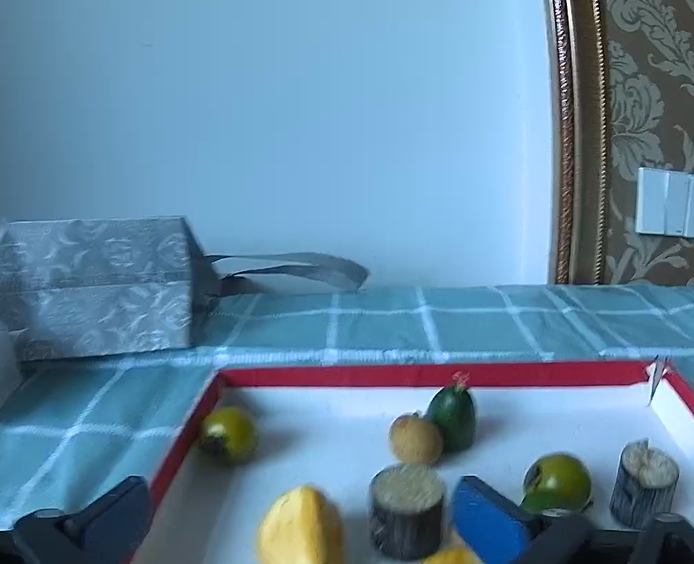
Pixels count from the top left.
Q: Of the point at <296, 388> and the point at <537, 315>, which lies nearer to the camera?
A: the point at <296, 388>
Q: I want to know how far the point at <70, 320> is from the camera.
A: ~419 mm
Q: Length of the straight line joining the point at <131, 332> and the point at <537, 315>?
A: ~390 mm
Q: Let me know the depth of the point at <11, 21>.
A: ~617 mm
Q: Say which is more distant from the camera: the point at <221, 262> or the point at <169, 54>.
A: the point at <169, 54>
